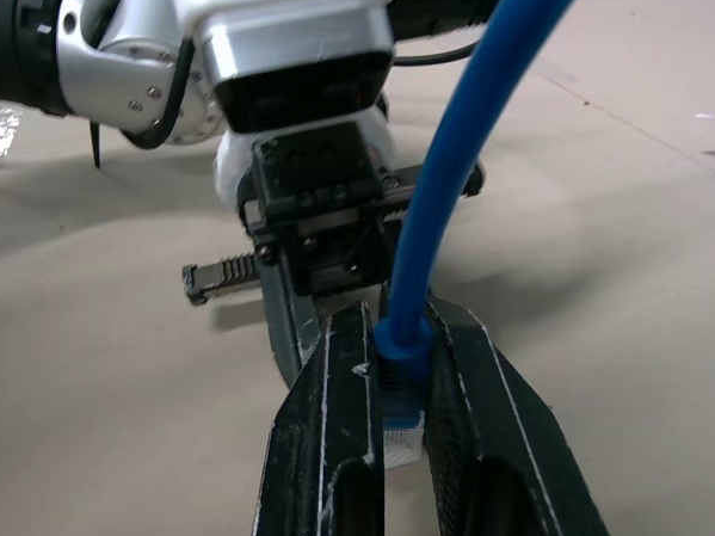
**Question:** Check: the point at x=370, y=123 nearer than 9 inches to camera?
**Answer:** Yes

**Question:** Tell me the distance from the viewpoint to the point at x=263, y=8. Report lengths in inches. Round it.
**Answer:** It's 4 inches away.

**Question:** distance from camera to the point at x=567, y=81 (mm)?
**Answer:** 316 millimetres, roughly.

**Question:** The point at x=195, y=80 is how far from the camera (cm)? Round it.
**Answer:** Roughly 19 centimetres.

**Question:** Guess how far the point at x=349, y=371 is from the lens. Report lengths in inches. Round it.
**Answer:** Its depth is about 3 inches.

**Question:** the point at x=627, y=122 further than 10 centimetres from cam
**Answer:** Yes

